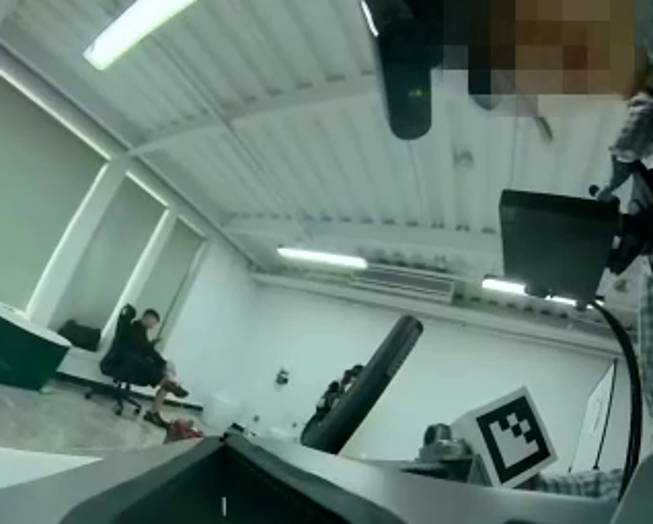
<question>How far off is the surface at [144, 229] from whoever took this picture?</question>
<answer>About 134.5 inches from the camera.</answer>
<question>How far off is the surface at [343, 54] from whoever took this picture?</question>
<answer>About 75.0 inches from the camera.</answer>
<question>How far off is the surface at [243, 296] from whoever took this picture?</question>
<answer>About 196.9 inches from the camera.</answer>
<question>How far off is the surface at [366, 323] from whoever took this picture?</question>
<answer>About 181.4 inches from the camera.</answer>
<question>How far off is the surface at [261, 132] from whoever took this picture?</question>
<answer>About 105.5 inches from the camera.</answer>
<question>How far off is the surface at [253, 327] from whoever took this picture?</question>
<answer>About 197.8 inches from the camera.</answer>
